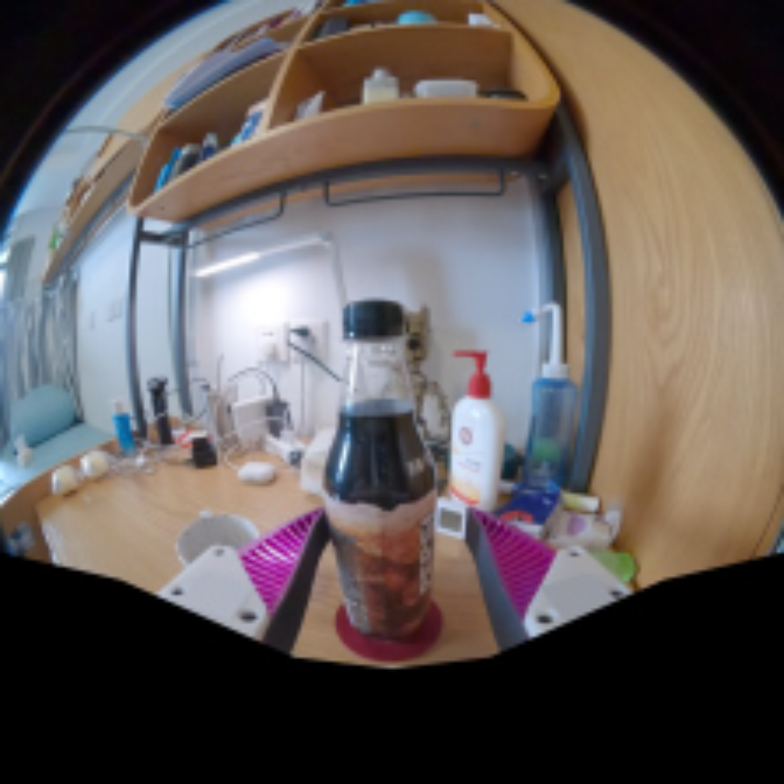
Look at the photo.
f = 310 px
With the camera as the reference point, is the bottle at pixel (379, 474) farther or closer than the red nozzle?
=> Closer.
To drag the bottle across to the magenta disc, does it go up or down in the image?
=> Down.
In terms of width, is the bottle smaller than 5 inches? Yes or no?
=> Yes.
